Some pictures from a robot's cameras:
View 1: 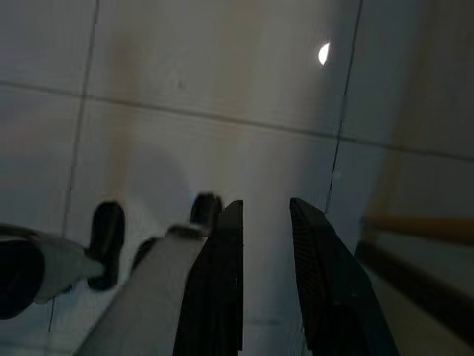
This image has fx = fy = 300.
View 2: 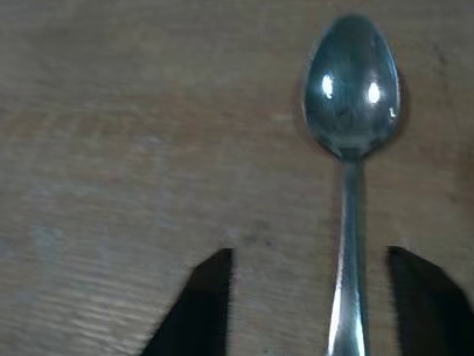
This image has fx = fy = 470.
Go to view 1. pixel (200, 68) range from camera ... 65.8 centimetres.
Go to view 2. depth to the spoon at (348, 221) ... 17.3 centimetres.
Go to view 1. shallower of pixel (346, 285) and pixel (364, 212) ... Pixel (346, 285).
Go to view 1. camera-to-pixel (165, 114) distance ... 65.9 centimetres.
